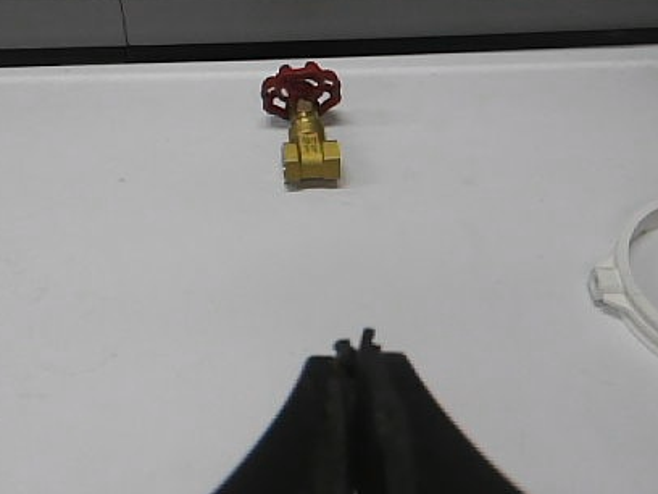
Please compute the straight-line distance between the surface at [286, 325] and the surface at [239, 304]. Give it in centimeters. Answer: 2.9
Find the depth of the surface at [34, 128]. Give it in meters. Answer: 0.507
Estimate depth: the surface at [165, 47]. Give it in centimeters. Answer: 56.2
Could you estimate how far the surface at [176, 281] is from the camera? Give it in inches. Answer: 17.0
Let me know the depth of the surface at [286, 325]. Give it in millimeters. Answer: 415
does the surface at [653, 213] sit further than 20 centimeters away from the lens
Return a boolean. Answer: true
